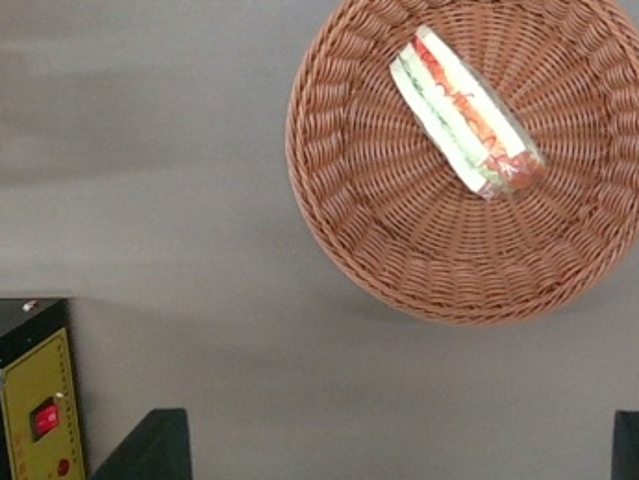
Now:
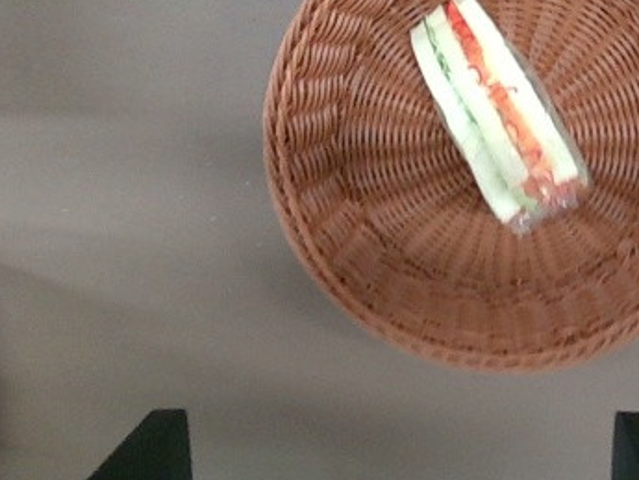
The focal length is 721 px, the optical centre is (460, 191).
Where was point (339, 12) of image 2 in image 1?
[333, 58]
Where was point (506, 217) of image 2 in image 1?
[477, 189]
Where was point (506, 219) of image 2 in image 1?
[478, 192]
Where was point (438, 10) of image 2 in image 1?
[408, 46]
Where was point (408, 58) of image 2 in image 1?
[390, 86]
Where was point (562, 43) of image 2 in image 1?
[507, 58]
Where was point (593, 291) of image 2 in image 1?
[564, 249]
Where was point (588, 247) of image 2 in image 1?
[554, 215]
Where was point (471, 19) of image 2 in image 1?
[433, 48]
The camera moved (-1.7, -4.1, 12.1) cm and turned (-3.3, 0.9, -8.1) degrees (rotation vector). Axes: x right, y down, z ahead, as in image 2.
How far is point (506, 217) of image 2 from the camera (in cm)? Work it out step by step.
Match in image 1: (477, 189)
Lens distortion: small
Corrected for the turn = (477, 189) rotated by (3.3, -0.9, 8.1) degrees = (469, 149)
Shift in y = 149 - 217 = -68 px
Pixels from centre = 149 - 191 = -42 px
Depth = (focal length * move down - pixels from centre * move ahead) / shift = (721 * (-4.1) - (-42) * 12.1) / (-68) = (-2956.1 - (-508.2)) / (-68) = -2447.9 / (-68) = 36.0 cm
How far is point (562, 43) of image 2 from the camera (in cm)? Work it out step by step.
Match in image 1: (507, 58)
Lens distortion: small
Corrected for the turn = (507, 58) rotated by (3.3, -0.9, 8.1) degrees = (518, 22)
Shift in x = 518 - 562 = -44 px
Pixels from centre = 518 - 460 = 58 px
Depth = (focal length * move right - pixels from centre * move ahead) / shift = (721 * (-1.7) - 58 * 12.1) / (-44) = (-1225.7 - 701.8) / (-44) = -1927.5 / (-44) = 43.8 cm
